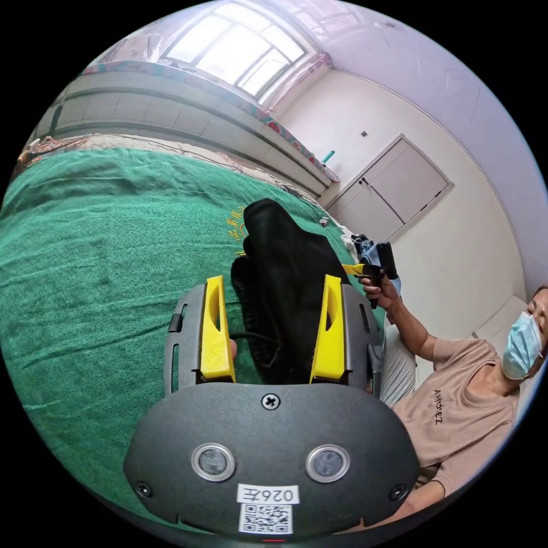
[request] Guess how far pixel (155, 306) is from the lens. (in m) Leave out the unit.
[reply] 0.141
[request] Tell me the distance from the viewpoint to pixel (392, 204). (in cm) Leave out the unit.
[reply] 201.9
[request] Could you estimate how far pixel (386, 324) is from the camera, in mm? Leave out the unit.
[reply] 601
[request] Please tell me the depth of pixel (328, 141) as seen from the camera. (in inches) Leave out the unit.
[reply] 88.8
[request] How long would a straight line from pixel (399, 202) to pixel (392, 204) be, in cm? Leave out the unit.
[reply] 12.0
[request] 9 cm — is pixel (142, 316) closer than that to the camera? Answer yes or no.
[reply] No
